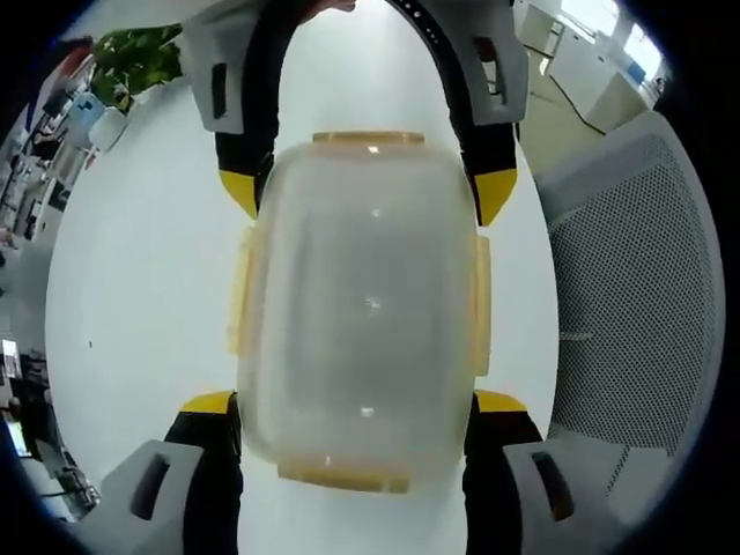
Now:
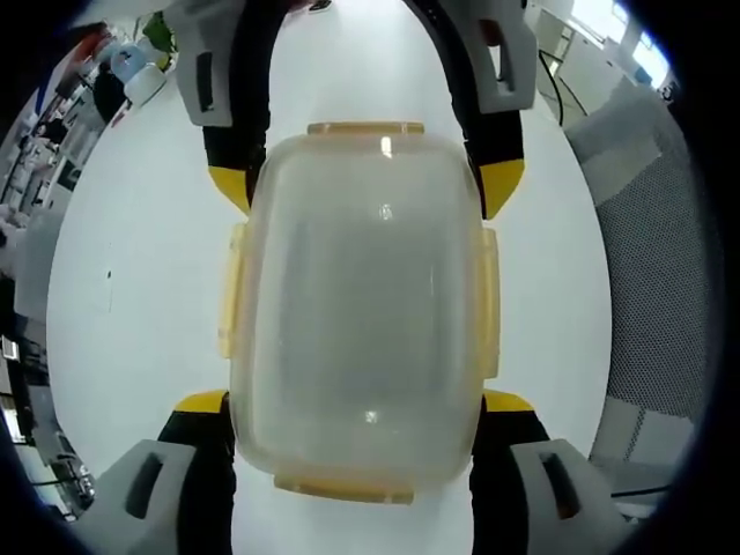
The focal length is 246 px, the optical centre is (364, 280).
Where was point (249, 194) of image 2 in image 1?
moved
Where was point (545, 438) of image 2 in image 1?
on the gripper
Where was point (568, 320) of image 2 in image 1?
hidden
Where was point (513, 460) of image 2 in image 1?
on the gripper
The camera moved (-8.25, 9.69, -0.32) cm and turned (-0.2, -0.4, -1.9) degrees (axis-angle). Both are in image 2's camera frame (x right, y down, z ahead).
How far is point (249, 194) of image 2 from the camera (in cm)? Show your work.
Match in image 1: it moved, so can't triangulate
Depth by eye ~ 10.7 cm
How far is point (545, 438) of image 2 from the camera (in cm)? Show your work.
Match in image 1: it moves with the camera, so can't triangulate
Depth by eye ~ 5.5 cm
